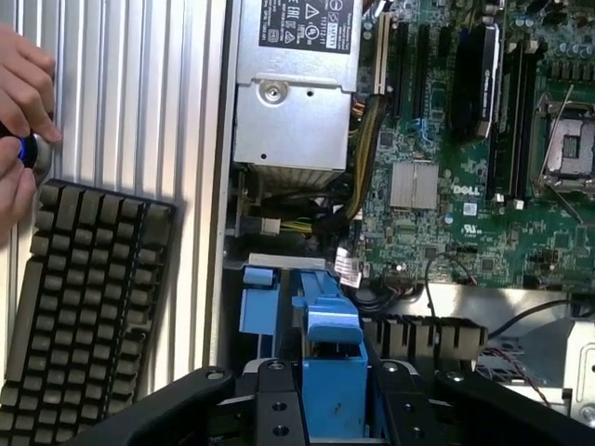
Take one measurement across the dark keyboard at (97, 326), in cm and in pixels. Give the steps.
Real span ~ 12.0 cm
Endpoints: (17, 310), (148, 336)
Span in the image = sqrt((148 - 17)**2 + (336 - 310)**2) = 134 px
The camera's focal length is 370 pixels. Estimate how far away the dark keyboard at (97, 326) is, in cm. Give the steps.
Distance = focal length * real span / span in the image = 370 * 12.0 / 134 = 33.1 cm
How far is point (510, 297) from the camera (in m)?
0.372
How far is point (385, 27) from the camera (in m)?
0.335
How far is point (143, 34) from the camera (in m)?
0.366
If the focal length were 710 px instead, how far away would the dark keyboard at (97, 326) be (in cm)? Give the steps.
Distance = focal length * real span / span in the image = 710 * 12.0 / 134 = 63.6 cm
